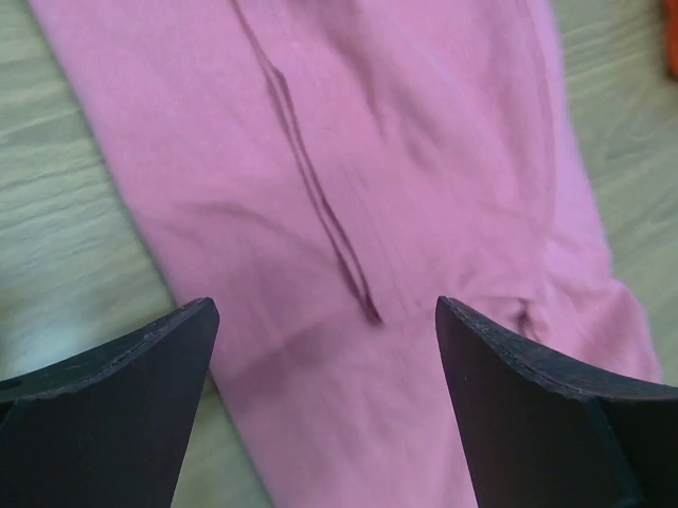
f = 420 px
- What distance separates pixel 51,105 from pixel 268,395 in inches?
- 6 inches
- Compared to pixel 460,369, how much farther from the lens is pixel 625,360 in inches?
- 5 inches
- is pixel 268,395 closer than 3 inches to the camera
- no
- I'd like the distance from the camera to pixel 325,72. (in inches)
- 8 inches
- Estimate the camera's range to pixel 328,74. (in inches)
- 8 inches
